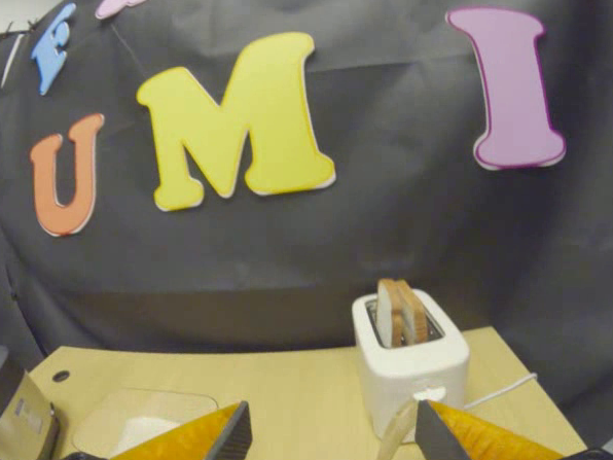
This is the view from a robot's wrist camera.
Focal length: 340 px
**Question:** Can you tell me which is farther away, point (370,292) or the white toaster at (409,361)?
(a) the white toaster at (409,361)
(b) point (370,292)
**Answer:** (b)

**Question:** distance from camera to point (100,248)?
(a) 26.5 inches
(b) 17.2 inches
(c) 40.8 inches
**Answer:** (a)

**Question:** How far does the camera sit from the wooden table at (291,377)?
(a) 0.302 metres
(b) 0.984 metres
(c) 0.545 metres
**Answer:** (c)

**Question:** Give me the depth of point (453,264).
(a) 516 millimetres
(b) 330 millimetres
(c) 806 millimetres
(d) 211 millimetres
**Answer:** (a)

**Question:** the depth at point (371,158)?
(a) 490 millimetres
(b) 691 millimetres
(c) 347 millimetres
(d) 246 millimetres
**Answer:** (a)

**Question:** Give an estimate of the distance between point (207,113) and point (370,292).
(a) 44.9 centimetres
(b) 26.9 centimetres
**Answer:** (a)

